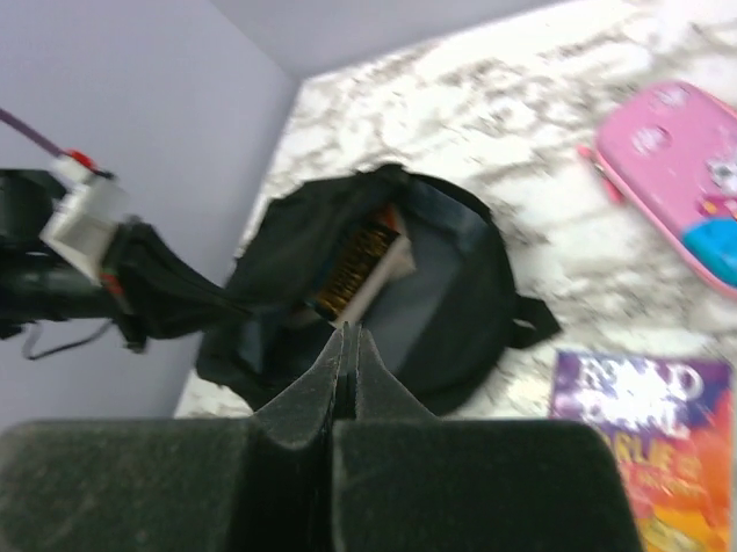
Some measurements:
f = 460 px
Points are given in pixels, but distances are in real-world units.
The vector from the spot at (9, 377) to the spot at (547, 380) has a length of 692 mm.
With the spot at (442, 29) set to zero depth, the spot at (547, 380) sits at -272 mm.
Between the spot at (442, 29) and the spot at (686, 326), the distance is 546 mm.
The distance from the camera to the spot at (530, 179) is 503 mm.
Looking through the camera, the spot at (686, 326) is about 365 mm away.
